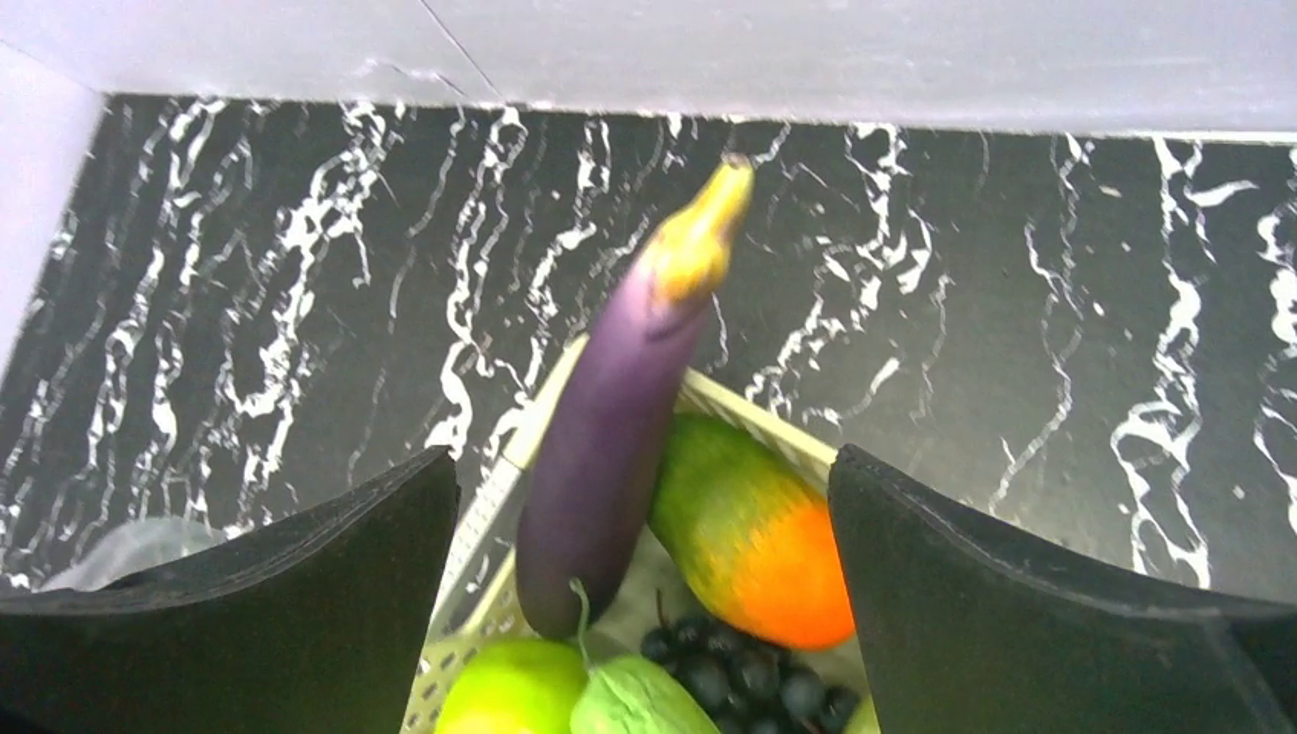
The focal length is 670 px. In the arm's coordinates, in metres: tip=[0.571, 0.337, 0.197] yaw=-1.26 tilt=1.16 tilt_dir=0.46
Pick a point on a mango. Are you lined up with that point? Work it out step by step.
Mango: at (756, 542)
Where the gripper would land, going straight down: (736, 496)
Error right in the picture ≈ 0.007 m
Error up in the picture ≈ -0.017 m
Picture right, in the arm's axes = (cos(yaw), sin(yaw)) = (cos(-1.26), sin(-1.26)) = (0.306, -0.952)
Picture up, in the arm's axes = (-sin(yaw), cos(yaw)) = (0.952, 0.306)
Move = error right × picture right + error up × picture up = 0.007 × (0.306, -0.952) + (-0.017) × (0.952, 0.306) = (-0.014, -0.012) m
Target = tip + move = (0.571, 0.337) + (-0.014, -0.012) = (0.557, 0.325) m
Length of the move = √((-0.014)² + (-0.012)²) = 0.018 m
Lined up (within 0.02 m)? 0.018 < 0.02, so yes
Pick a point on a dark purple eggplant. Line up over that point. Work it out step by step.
Dark purple eggplant: at (612, 415)
Where the gripper would land, going straight down: (736, 496)
Error right in the picture ≈ -0.028 m
Error up in the picture ≈ 0.023 m
Picture right, in the arm's axes = (cos(yaw), sin(yaw)) = (cos(-1.26), sin(-1.26)) = (0.306, -0.952)
Picture up, in the arm's axes = (-sin(yaw), cos(yaw)) = (0.952, 0.306)
Move = error right × picture right + error up × picture up = -0.028 × (0.306, -0.952) + 0.023 × (0.952, 0.306) = (0.013, 0.034) m
Target = tip + move = (0.571, 0.337) + (0.013, 0.034) = (0.584, 0.371) m
Length of the move = √(0.013² + 0.034²) = 0.036 m
Lined up before the move (within 0.02 m)? 0.036 ≥ 0.02, so no
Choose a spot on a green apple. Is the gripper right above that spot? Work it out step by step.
Green apple: at (511, 693)
Where the gripper would land, going straight down: (736, 496)
Error right in the picture ≈ -0.086 m
Error up in the picture ≈ -0.071 m
Picture right, in the arm's axes = (cos(yaw), sin(yaw)) = (cos(-1.26), sin(-1.26)) = (0.306, -0.952)
Picture up, in the arm's axes = (-sin(yaw), cos(yaw)) = (0.952, 0.306)
Move = error right × picture right + error up × picture up = -0.086 × (0.306, -0.952) + (-0.071) × (0.952, 0.306) = (-0.094, 0.060) m
Target = tip + move = (0.571, 0.337) + (-0.094, 0.060) = (0.477, 0.397) m
Length of the move = √((-0.094)² + 0.060²) = 0.112 m
Lined up (within 0.02 m)? 0.112 ≥ 0.02, so no
